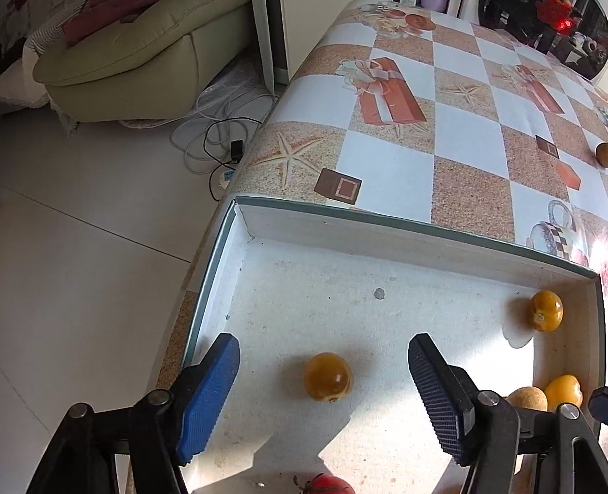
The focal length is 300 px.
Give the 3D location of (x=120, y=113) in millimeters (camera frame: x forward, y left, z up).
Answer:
(878, 682, 495)

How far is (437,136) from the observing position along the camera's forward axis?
193mm

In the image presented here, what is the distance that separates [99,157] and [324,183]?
4.135 ft

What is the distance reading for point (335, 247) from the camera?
151 millimetres

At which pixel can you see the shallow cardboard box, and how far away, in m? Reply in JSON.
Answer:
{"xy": [415, 229], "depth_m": 0.125}

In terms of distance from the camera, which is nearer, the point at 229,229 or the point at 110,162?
the point at 229,229

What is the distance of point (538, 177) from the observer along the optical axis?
0.578 ft

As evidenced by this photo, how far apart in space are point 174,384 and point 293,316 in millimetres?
71

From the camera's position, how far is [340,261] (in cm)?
15.1

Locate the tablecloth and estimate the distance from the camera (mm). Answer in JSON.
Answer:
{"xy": [388, 161], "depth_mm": 183}

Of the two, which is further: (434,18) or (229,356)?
(434,18)

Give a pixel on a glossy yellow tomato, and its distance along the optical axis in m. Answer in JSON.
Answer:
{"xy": [328, 376], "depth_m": 0.115}

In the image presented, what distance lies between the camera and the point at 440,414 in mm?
72

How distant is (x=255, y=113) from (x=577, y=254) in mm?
1053

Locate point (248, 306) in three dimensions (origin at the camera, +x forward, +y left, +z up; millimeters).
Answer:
(144, 28, -29)

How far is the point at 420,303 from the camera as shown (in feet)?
0.46

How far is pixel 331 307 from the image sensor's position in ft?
0.47

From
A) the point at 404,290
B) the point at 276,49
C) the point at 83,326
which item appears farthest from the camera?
the point at 276,49

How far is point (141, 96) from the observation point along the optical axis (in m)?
0.78

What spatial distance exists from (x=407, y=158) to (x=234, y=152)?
82.2 cm
